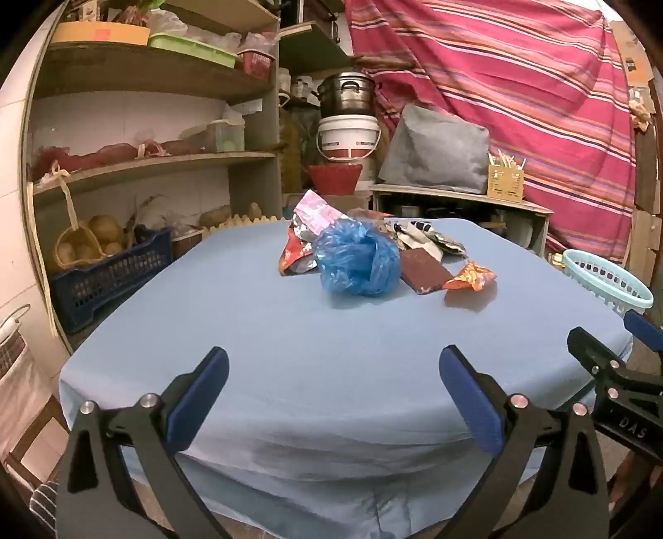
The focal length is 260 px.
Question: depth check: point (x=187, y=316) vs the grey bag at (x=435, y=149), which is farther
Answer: the grey bag at (x=435, y=149)

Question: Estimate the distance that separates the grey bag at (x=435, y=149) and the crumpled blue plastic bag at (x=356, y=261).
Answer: about 901 millimeters

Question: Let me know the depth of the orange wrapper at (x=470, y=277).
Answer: about 288 millimeters

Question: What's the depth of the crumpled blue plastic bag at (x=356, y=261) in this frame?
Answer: about 261 millimeters

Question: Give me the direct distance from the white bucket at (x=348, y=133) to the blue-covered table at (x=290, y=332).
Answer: about 1078 millimeters

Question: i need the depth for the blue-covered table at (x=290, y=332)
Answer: about 237 millimeters

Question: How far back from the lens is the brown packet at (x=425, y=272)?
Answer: about 313 millimeters

